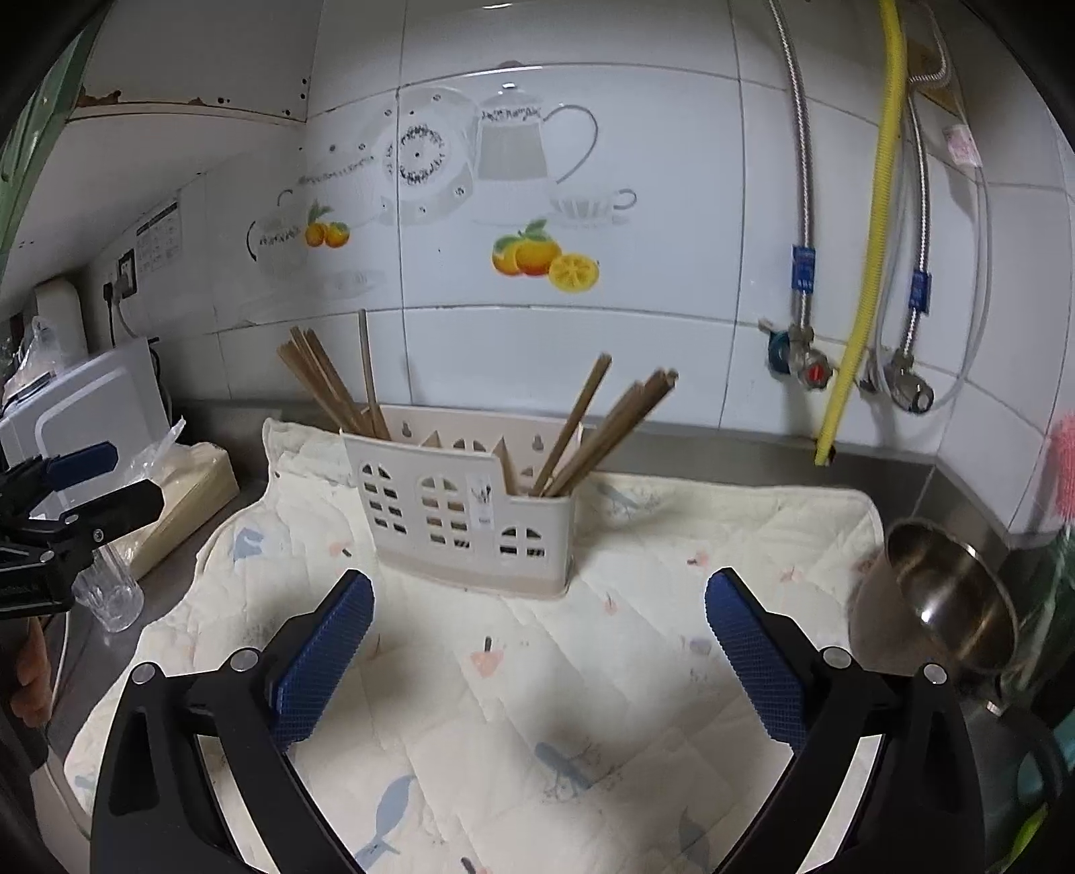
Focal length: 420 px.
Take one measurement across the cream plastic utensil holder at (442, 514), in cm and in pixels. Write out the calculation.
Actual span ≈ 15.4 cm
Opposite edges: (448, 583), (464, 410)
Span in the image = sqrt((464 - 448)^2 + (583 - 410)^2) = 174 px
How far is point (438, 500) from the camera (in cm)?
31.4
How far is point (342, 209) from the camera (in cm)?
34.7
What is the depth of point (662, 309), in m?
0.35
